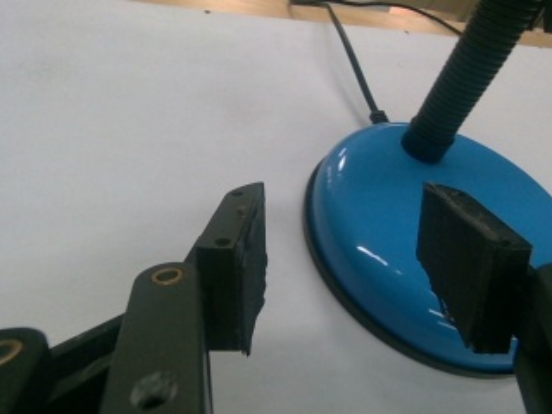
sensor-to-point at [299, 249] distance	0.167 metres.
camera-to-point at [301, 119] distance	0.238 metres.
lens-to-point at [145, 149] distance	0.194 metres.
distance camera to the point at [513, 164]	0.199 metres.
the point at [47, 35] camera depth	0.252 metres.
